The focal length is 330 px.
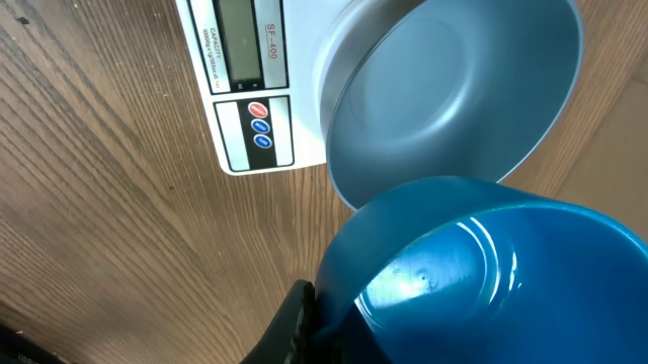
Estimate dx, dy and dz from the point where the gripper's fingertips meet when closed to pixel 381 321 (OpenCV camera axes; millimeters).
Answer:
(22, 17, 25)

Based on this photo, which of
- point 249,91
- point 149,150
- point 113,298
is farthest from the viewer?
point 113,298

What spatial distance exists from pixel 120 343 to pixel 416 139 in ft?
1.481

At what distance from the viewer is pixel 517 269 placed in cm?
11.4

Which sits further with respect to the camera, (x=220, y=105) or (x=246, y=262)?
(x=246, y=262)

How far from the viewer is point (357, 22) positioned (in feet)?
0.646

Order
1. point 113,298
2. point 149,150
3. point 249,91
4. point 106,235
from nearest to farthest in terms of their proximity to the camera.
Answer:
1. point 249,91
2. point 149,150
3. point 106,235
4. point 113,298

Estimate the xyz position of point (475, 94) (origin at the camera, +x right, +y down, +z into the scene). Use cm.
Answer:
(12.1, -7.1, 26.3)

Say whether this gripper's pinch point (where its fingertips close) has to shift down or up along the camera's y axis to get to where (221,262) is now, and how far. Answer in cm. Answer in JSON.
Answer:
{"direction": "down", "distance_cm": 5.9}

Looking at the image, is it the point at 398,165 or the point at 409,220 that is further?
the point at 398,165

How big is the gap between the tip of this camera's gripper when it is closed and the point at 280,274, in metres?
0.357

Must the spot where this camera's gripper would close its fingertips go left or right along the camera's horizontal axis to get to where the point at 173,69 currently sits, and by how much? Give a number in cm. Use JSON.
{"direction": "left", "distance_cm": 10.4}

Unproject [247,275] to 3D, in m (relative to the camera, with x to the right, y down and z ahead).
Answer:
(-0.098, 0.117, 0.415)

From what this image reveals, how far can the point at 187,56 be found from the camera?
0.225m

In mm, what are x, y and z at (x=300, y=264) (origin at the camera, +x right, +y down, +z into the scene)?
(-33, 108, 434)

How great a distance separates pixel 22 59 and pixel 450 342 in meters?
0.278

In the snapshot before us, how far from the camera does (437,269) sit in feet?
0.386

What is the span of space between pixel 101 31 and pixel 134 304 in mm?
313

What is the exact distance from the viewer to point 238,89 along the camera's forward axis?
0.771 feet

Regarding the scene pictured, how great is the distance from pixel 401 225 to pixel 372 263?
0.041 ft

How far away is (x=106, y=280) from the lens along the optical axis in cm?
34.5

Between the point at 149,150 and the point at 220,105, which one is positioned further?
the point at 149,150

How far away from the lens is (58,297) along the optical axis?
340 millimetres

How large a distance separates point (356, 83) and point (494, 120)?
0.114m

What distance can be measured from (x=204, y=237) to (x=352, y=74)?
0.850 ft

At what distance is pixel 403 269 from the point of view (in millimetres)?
116

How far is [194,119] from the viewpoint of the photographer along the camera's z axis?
0.257 m
